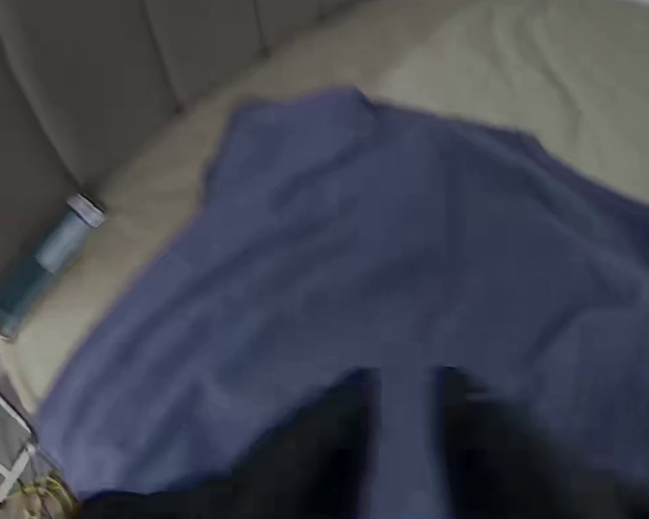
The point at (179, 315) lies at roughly 0.233m from the camera.
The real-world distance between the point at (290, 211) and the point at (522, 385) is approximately 0.188m.
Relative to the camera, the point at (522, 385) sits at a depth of 0.172m.
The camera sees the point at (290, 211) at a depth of 0.270m.
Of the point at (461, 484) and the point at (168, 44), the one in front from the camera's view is the point at (461, 484).
